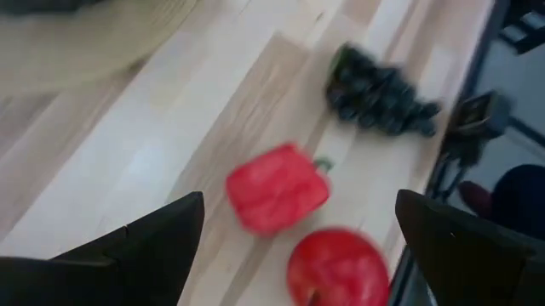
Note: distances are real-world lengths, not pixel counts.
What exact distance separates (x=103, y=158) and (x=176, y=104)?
80mm

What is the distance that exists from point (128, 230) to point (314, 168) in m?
0.156

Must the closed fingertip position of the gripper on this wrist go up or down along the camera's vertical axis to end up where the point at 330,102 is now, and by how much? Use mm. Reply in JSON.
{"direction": "up", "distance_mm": 73}

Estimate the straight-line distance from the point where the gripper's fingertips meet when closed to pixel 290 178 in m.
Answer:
0.091

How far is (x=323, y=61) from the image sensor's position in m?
0.310

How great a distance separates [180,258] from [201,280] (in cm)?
16.8

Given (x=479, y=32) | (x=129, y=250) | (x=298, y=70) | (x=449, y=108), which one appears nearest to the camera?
(x=129, y=250)

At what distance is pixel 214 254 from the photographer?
0.790ft

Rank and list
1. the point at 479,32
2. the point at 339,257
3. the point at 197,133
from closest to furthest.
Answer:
the point at 339,257 → the point at 197,133 → the point at 479,32

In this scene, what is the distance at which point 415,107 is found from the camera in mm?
269

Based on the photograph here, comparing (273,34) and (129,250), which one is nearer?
(129,250)

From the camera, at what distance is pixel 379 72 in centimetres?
26.1

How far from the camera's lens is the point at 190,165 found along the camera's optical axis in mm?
254

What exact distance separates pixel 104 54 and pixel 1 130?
0.340 feet

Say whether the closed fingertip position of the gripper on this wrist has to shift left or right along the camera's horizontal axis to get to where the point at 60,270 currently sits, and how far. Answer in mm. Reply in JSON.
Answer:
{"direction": "left", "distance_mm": 46}

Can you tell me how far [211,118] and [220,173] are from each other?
0.180 ft

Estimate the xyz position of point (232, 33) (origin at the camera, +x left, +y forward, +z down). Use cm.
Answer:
(4.5, 29.4, -13.1)

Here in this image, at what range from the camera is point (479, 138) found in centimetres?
28.6

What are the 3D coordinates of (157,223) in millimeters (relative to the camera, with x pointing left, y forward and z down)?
(33, 77, 19)

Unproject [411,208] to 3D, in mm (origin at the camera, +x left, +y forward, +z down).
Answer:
(-47, 95, 18)

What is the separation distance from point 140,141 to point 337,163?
19.1 cm

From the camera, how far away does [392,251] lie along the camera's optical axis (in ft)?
0.908

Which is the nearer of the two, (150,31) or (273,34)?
(150,31)

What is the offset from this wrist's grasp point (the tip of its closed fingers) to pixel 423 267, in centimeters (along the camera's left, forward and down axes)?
(-3.8, -2.0, 1.7)

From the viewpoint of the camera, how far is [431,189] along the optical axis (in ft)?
1.000

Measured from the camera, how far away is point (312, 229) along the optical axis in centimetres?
26.4
